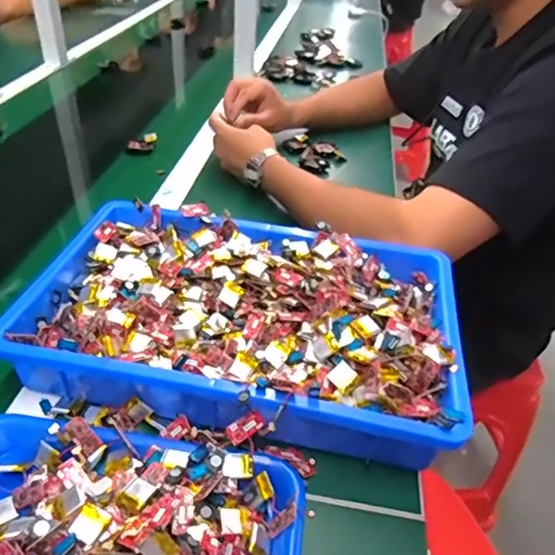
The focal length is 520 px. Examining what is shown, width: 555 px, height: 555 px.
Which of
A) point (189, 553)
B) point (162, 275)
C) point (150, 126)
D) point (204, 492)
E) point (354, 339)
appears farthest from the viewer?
point (150, 126)

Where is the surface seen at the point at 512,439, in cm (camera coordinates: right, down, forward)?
(43.5, 30.1, 95.5)

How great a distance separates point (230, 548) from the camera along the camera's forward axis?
0.985ft

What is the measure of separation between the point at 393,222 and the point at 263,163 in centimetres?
21.1

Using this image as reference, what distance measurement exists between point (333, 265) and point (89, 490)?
1.005 ft

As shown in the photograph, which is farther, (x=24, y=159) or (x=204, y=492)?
(x=24, y=159)

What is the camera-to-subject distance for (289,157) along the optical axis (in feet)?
2.829

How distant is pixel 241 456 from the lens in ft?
1.169

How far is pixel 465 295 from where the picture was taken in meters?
0.802

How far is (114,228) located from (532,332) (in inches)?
25.53

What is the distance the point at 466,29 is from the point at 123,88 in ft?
5.604

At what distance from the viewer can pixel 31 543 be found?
0.285 metres

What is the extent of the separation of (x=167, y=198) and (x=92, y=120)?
156.3 centimetres

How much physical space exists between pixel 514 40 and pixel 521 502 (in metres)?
1.194

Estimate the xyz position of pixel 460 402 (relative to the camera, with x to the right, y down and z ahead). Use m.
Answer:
(0.133, 0.092, 0.377)

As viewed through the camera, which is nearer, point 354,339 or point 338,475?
point 338,475

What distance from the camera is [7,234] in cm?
171.1

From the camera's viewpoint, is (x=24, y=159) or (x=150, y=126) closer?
(x=24, y=159)

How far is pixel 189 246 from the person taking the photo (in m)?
0.524

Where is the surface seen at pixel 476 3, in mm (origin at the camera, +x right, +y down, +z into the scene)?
(244, -334, 693)

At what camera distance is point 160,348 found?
0.444m

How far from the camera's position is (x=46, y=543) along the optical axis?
11.30 inches

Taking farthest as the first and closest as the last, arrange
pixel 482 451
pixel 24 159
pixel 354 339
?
pixel 24 159 → pixel 482 451 → pixel 354 339
